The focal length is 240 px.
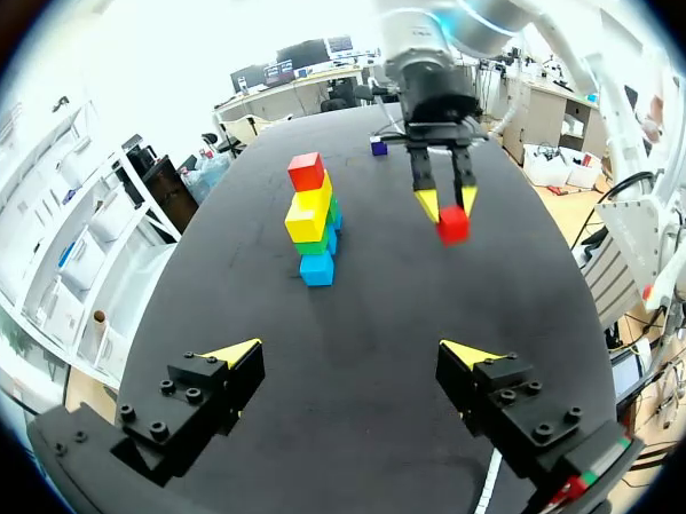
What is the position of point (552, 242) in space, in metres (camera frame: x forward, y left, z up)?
(0.241, -0.290, 0.021)

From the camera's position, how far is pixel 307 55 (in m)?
2.018

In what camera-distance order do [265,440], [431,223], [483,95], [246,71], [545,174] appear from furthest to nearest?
[246,71]
[483,95]
[545,174]
[431,223]
[265,440]

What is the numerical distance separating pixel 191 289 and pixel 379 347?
292 mm

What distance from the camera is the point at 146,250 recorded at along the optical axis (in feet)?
4.835

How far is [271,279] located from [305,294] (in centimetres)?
5.5

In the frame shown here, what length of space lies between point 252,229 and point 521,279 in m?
0.395

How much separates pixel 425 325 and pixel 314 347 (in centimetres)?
11.4

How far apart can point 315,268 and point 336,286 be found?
3.5cm

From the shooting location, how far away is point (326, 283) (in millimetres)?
273

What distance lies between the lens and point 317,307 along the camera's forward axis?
0.263m

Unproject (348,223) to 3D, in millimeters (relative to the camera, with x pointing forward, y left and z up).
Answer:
(339, -8, 47)

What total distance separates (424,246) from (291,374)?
0.211m

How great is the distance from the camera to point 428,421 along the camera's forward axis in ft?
0.535

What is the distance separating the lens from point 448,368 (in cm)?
9.0

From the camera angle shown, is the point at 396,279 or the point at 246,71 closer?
the point at 396,279

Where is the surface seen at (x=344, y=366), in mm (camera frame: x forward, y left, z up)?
(214, -1, -105)

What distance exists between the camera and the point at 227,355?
85 millimetres

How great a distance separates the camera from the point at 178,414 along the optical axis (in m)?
0.044

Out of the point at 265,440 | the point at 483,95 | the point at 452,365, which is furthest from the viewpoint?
the point at 483,95

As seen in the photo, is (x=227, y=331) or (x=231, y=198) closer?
(x=227, y=331)

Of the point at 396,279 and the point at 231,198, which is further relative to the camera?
the point at 231,198

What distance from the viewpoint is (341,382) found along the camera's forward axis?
20.4 cm
